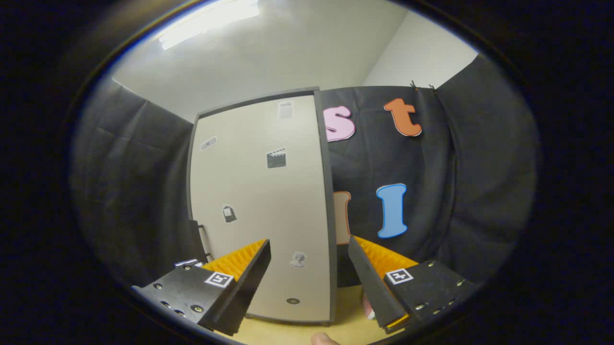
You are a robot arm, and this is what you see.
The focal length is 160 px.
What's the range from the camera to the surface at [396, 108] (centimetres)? The depth is 74.7 cm.
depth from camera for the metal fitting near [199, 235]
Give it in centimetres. About 30.4 cm from the camera.
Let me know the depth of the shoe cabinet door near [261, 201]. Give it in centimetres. The camera is 31.4 cm from the shoe cabinet door near [261, 201].
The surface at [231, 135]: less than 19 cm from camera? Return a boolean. False
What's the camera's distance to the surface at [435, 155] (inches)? 26.3 in from the camera.
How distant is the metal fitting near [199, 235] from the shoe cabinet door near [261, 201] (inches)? roughly 8.5 in
